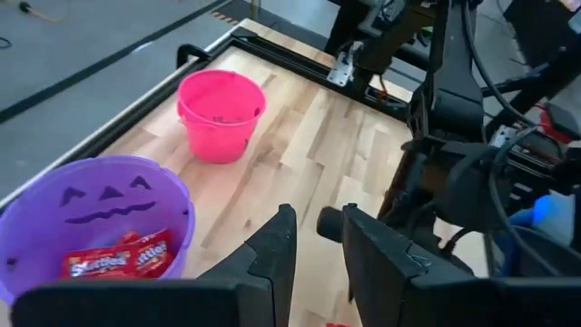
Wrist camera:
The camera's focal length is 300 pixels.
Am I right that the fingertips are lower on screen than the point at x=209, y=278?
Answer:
no
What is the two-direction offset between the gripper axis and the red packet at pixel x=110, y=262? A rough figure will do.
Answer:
24 cm to the left; 18 cm down
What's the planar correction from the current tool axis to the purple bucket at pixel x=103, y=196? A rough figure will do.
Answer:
25 cm to the left; 11 cm down
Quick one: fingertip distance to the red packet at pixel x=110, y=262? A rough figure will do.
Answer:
~36 cm
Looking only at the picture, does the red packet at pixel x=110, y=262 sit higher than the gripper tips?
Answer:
no
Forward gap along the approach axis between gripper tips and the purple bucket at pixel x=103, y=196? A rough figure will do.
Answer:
~24 cm
